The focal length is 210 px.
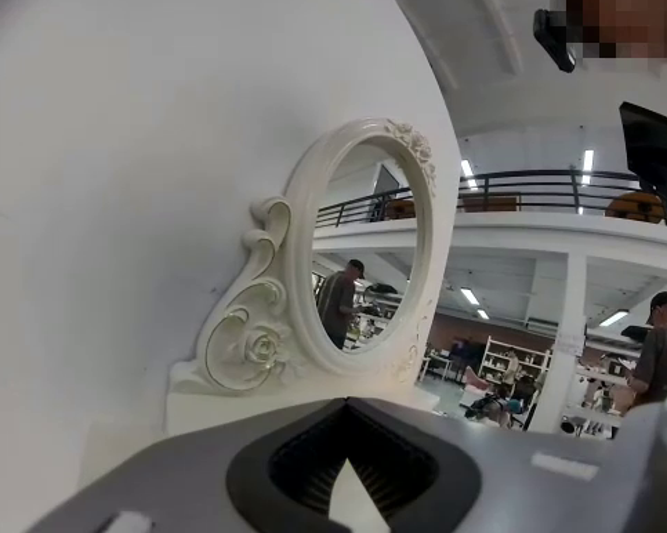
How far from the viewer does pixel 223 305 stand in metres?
0.29

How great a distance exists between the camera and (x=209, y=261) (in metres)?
0.30

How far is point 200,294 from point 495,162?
223.21 inches

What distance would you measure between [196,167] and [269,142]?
134 millimetres

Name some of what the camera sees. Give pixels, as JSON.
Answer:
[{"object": "mirror", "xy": [372, 272]}]

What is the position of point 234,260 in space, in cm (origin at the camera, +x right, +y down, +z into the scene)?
(-15.9, -1.3, 32.2)

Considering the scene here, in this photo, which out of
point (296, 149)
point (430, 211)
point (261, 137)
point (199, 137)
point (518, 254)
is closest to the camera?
point (199, 137)

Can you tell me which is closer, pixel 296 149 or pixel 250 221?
pixel 250 221

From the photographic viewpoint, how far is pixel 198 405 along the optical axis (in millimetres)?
228

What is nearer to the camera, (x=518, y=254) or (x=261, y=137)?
(x=261, y=137)

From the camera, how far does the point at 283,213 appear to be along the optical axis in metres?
0.32

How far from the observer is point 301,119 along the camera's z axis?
1.255 feet

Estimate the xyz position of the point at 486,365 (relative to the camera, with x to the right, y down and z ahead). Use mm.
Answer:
(4168, 2573, 4428)

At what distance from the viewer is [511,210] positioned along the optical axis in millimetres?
2363

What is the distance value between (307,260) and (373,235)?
3704 millimetres

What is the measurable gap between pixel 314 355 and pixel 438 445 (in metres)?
0.35

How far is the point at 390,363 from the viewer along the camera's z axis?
22.10 inches

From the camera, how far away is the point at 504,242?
2.14 meters
